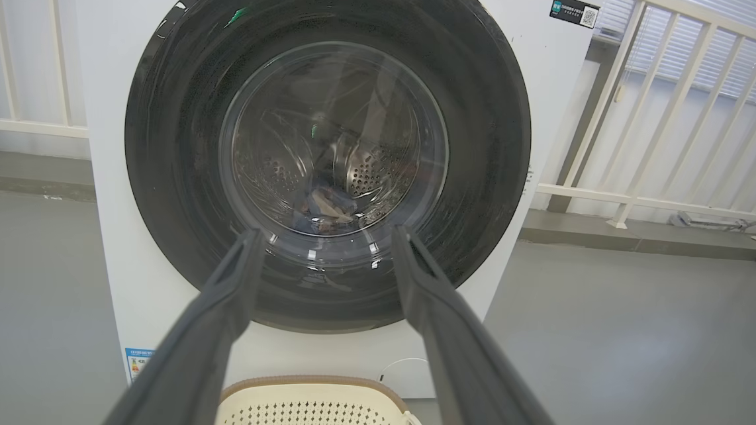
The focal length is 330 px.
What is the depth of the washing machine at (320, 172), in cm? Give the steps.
Real size ≈ 55.4 cm
Opposite edges: (94, 172), (539, 172)
Size in pixels = 539 - 94 = 445 px
Distance = focal length * real size / size in pixels = 330 * 55.4 / 445 = 41.1 cm
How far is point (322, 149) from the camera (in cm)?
42.2
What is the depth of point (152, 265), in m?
0.416
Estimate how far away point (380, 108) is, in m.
0.392
